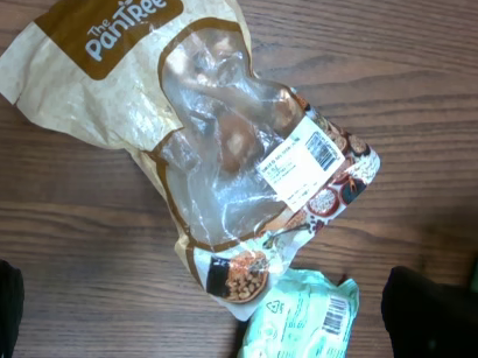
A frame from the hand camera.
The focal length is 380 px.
Would moving the gripper 0.3 m in its pointing direction leave it still before the snack bag near (210, 138)? Return JSON.
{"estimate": false}

What lateral offset do the fingertips have to make up to be aligned with the snack bag near (210, 138) in metres? Return JSON. Use signs: + is left.
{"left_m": -0.007}

